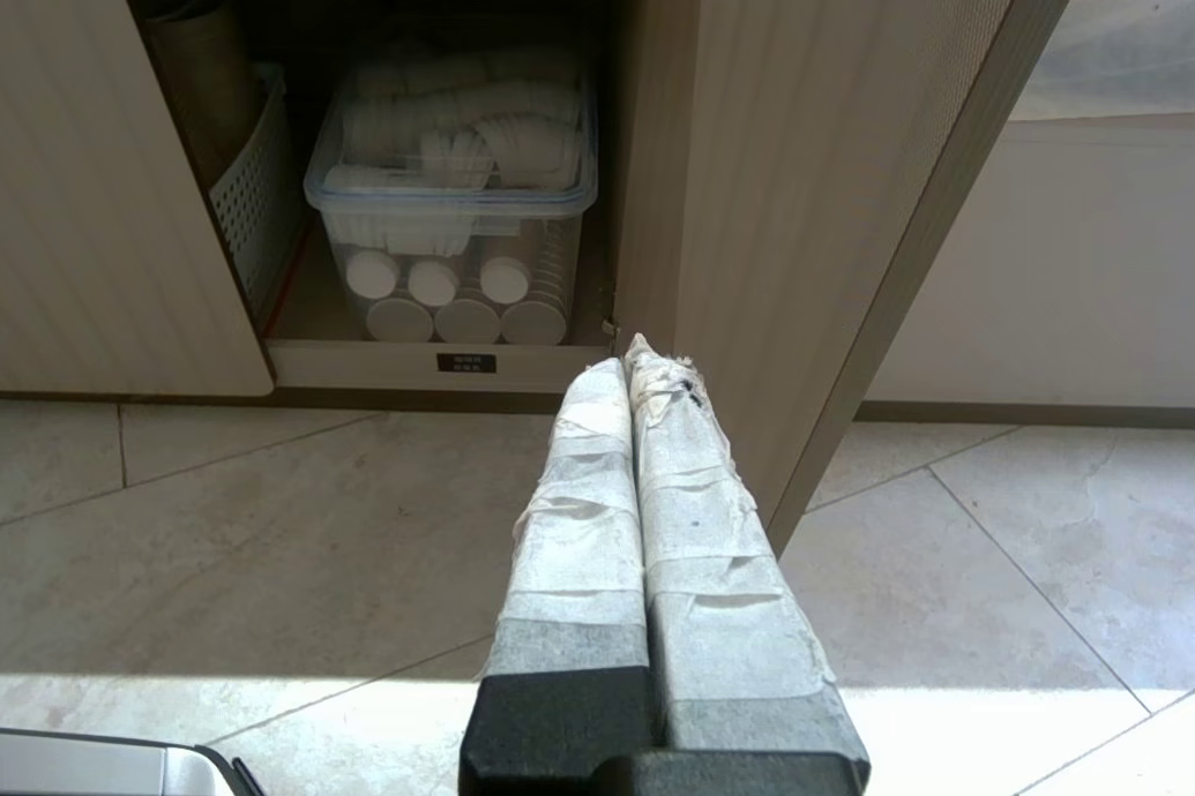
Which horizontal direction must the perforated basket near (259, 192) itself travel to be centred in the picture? right
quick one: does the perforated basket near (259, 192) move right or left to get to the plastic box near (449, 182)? right
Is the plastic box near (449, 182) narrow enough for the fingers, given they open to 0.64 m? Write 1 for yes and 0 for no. 1
